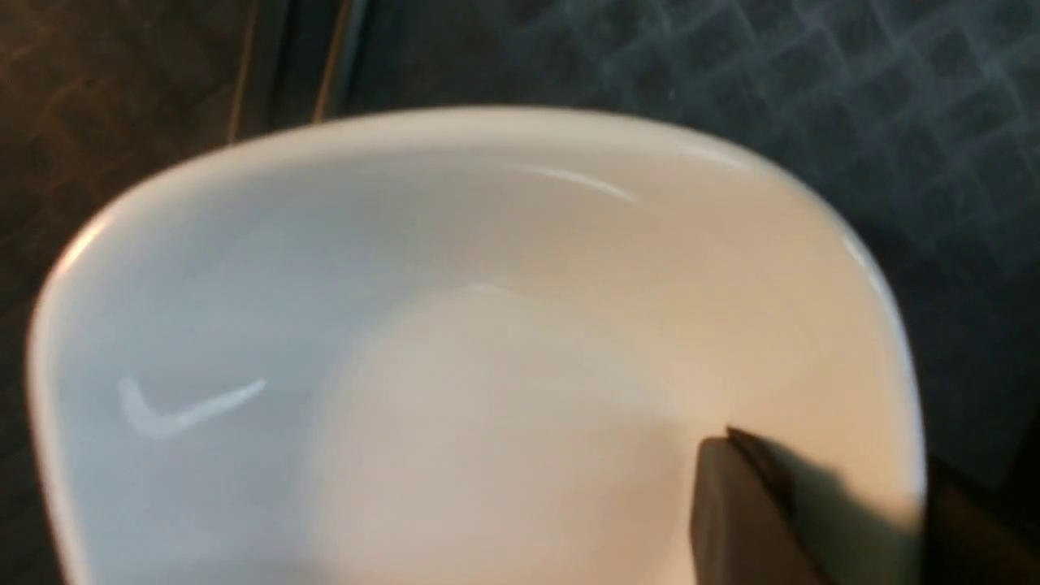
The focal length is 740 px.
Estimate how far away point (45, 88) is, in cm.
11.9
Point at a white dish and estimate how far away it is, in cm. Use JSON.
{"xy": [409, 330], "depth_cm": 10.8}
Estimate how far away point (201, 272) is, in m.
0.097
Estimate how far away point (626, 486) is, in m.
0.115
